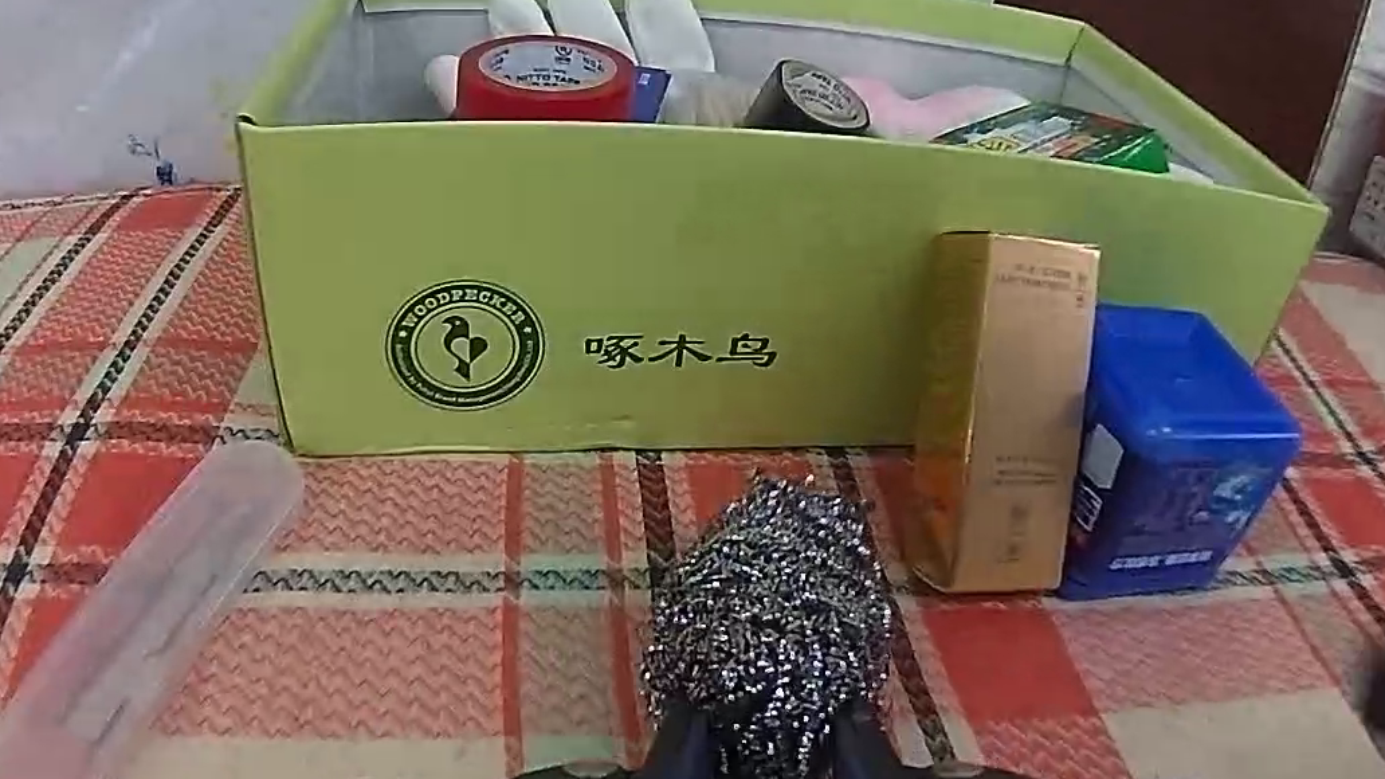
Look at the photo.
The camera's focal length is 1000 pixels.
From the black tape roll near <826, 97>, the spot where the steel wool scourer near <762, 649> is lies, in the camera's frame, 0.017 m to the left, 0.135 m down and 0.111 m back.
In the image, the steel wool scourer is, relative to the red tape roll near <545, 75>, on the right.
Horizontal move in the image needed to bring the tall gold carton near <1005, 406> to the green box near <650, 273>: left.
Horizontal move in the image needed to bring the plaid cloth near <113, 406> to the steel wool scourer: right.
